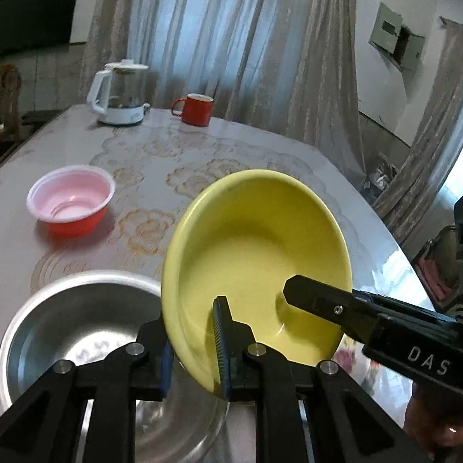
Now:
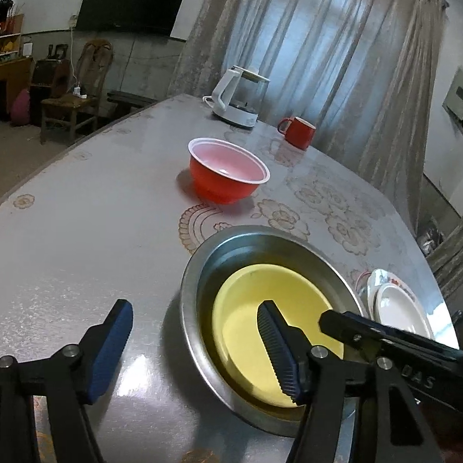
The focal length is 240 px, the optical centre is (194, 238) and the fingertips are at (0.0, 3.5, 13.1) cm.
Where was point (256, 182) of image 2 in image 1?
[96, 209]
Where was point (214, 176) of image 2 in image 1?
[47, 222]
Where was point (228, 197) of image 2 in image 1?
[75, 233]
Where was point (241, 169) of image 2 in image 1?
[89, 196]
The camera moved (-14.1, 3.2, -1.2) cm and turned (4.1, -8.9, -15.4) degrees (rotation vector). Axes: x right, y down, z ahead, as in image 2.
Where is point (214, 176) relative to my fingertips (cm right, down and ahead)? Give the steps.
In image 1: (47, 222)
Lens distortion: too large to triangulate
Depth by eye ≈ 26.8 cm
Right of the camera ≈ 2.3 cm
Down from the camera ≈ -7.2 cm
From the fingertips = (right, down, depth) − fingertips = (2.3, -7.2, 26.8) − (0.0, 3.5, 13.1) = (2.3, -10.7, 13.7) cm
Between the fingers? no
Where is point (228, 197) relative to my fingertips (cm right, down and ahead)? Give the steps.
In image 1: (75, 233)
Lens distortion: too large to triangulate
Depth by eye ≈ 29.7 cm
Right of the camera ≈ 4.2 cm
Down from the camera ≈ -5.3 cm
From the fingertips = (right, down, depth) − fingertips = (4.2, -5.3, 29.7) − (0.0, 3.5, 13.1) = (4.2, -8.8, 16.6) cm
Between the fingers? no
